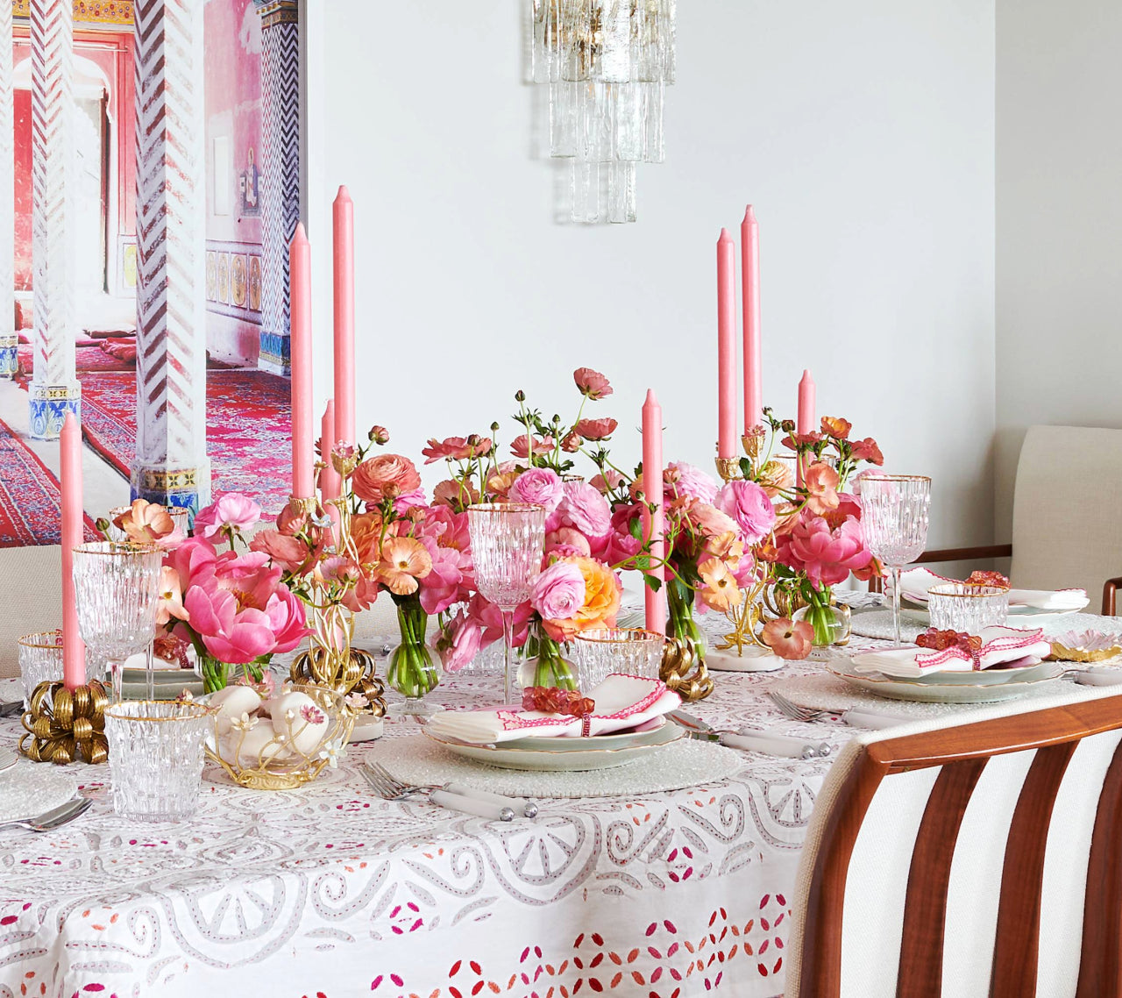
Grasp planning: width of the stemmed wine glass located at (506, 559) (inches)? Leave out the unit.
2.9

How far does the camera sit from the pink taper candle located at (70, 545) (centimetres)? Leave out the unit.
206.2

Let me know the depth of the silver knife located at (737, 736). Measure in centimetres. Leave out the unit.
218.1

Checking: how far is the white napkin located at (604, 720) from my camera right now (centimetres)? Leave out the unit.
205.1

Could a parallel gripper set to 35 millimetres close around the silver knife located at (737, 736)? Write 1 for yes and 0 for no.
1

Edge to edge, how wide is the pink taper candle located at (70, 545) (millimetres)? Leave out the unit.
20

